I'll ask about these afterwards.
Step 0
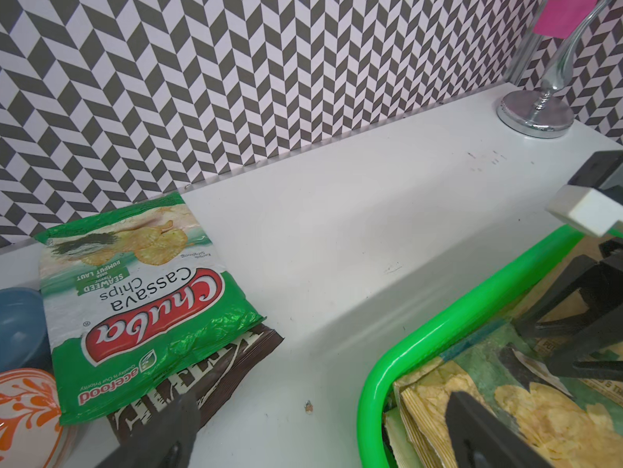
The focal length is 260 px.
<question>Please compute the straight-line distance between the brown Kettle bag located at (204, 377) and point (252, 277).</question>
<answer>13.3 centimeters</answer>
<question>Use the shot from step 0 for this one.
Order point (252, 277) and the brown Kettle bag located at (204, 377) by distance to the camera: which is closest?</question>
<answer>the brown Kettle bag located at (204, 377)</answer>
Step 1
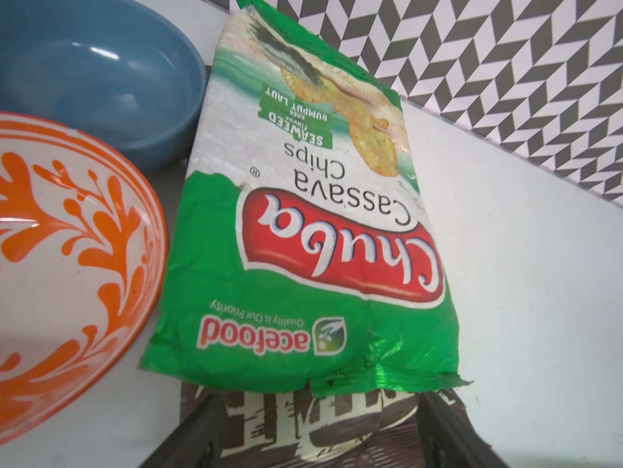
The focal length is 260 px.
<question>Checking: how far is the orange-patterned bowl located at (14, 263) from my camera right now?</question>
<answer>13.0 centimeters</answer>
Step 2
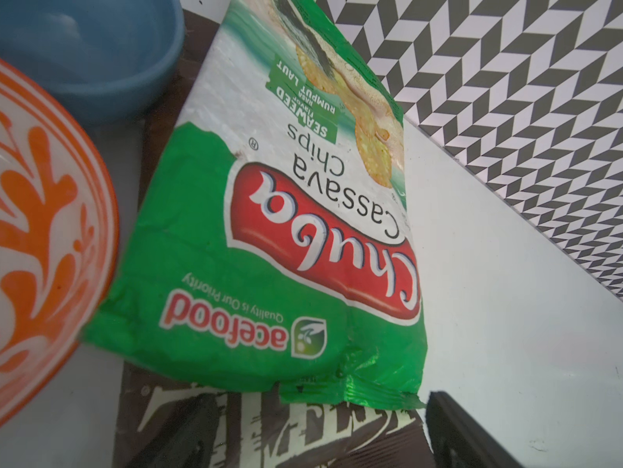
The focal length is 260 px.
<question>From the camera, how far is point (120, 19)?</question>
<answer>16.7 centimeters</answer>
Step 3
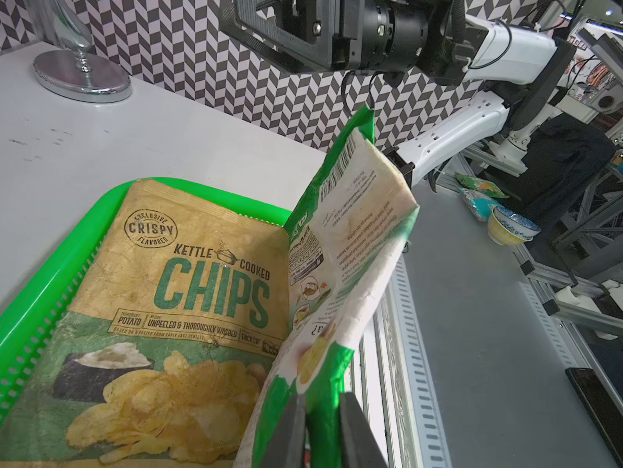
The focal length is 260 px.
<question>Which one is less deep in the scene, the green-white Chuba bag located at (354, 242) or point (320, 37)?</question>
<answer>the green-white Chuba bag located at (354, 242)</answer>
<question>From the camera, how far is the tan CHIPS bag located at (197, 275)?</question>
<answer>25.0 centimeters</answer>
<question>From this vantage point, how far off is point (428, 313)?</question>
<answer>45.6 centimeters</answer>
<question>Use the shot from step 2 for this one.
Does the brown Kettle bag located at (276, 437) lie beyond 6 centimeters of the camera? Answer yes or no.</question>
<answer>yes</answer>
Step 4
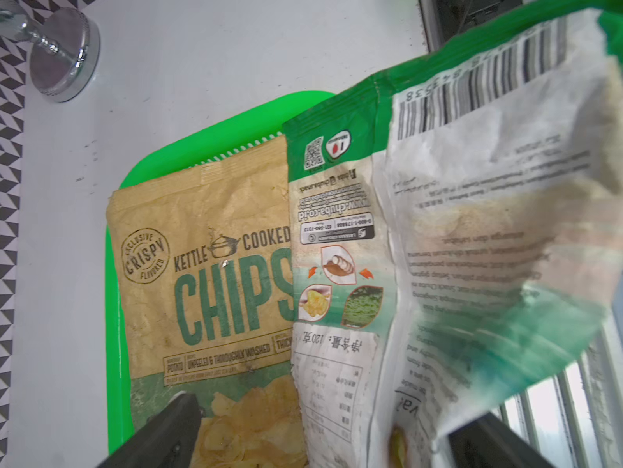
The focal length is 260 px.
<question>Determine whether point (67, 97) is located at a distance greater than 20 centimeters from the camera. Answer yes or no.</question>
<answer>yes</answer>
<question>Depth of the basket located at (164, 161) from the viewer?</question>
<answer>24.8 centimeters</answer>
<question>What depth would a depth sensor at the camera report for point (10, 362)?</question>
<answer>42.6 centimeters</answer>
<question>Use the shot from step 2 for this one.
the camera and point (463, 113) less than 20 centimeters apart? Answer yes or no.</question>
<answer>no</answer>
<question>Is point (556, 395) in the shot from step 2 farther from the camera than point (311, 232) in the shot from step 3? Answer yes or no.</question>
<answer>yes</answer>
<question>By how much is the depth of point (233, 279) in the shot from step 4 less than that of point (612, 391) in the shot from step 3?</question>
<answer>29.2 centimeters</answer>
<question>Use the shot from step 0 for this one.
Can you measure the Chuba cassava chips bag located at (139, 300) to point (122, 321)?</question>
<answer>2.6 centimeters</answer>
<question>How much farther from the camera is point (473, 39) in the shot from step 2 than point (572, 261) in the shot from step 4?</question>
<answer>20.7 centimeters</answer>
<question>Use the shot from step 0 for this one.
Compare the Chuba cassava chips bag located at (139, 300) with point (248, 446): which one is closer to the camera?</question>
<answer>point (248, 446)</answer>
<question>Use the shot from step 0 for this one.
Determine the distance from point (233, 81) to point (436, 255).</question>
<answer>39.4 centimeters</answer>
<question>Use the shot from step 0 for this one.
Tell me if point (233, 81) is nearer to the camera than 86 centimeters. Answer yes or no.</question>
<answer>yes</answer>
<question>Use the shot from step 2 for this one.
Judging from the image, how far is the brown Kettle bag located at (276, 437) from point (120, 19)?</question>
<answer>23.8 centimeters</answer>
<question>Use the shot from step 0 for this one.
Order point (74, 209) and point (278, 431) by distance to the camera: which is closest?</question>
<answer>point (278, 431)</answer>
